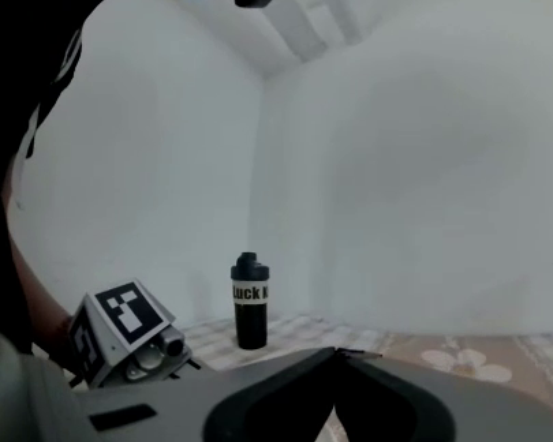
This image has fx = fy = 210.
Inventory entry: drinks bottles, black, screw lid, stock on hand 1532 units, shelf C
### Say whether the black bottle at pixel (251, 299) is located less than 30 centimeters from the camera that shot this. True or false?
false

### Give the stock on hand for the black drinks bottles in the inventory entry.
1532 units

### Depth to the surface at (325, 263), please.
Maybe 61.5 centimeters.

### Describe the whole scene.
The view looks past a gripper toward the corner of a room with bare white walls. A black bottle with a light band stands on a checked and floral cloth. On the left, part of an arm is visible beside a device bearing black-and-white markers.

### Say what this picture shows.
A black bottle with a pale lettered band stands on a patterned cloth in front of plain white walls, seen from a gripper-mounted camera.

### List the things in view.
There is a black bottle, a device with black-and-white square markers, a patterned cloth, white walls, part of a person's arm, and the dark gripper fingers.

